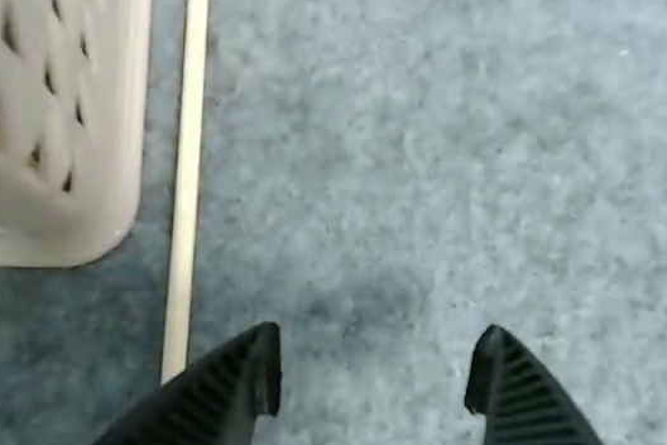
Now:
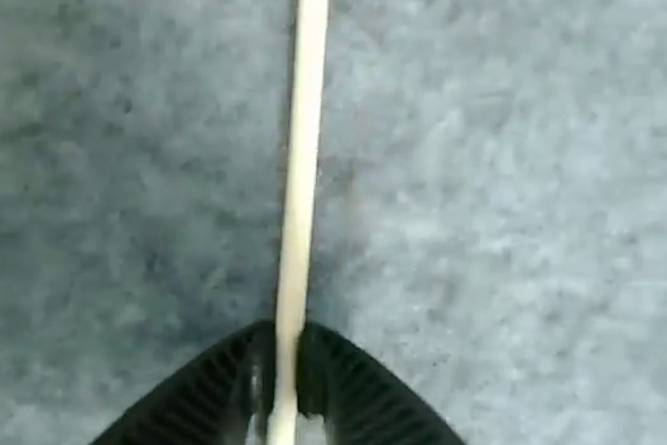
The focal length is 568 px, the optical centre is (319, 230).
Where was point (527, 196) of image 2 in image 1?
[342, 32]
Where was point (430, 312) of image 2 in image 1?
[290, 122]
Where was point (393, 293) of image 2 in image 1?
[260, 113]
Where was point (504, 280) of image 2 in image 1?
[339, 90]
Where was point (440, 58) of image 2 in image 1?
out of view
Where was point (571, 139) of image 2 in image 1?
out of view
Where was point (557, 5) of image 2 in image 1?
out of view
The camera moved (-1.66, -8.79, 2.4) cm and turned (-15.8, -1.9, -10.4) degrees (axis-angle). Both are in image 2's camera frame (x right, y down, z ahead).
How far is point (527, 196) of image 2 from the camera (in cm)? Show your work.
Same point in image 1: (342, 32)
Lens distortion: small
Without the rotation = (342, 32) rotated by (15.8, 1.9, 10.4) degrees = (422, -157)
Shift in y = -157 - 196 = -353 px
Pixels from centre = -157 - 230 = -387 px
Depth = (focal length · move down - pixels from centre · move ahead) / shift = (568 · (-8.79) - (-387) · 2.4) / (-353) = (-4992.72 - (-928.8)) / (-353) = -4063.92 / (-353) = 11.5 cm
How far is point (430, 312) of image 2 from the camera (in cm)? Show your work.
Same point in image 1: (290, 122)
Lens distortion: small
Without the rotation = (290, 122) rotated by (15.8, 1.9, 10.4) degrees = (344, -55)
Shift in y = -55 - 312 = -367 px
Pixels from centre = -55 - 230 = -285 px
Depth = (focal length · move down - pixels from centre · move ahead) / shift = (568 · (-8.79) - (-285) · 2.4) / (-367) = (-4992.72 - (-684)) / (-367) = -4308.72 / (-367) = 11.7 cm
